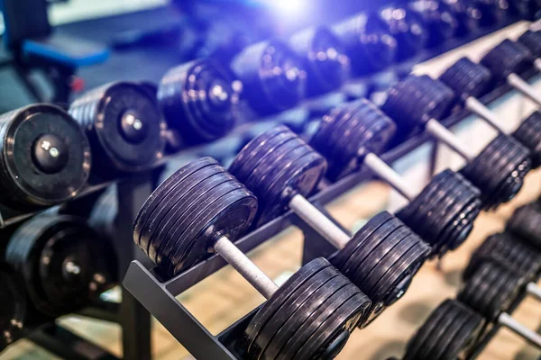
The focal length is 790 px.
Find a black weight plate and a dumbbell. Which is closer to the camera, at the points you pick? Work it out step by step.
Black weight plate: at (282, 298), depth ≈ 109.7 cm
Dumbbell: at (357, 254), depth ≈ 121.9 cm
Depths: 109.7 < 121.9
Closer: black weight plate
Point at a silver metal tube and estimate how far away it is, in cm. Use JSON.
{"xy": [245, 266], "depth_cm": 117.5}
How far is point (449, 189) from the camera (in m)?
1.364
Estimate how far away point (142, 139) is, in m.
1.455
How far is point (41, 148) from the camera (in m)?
1.280
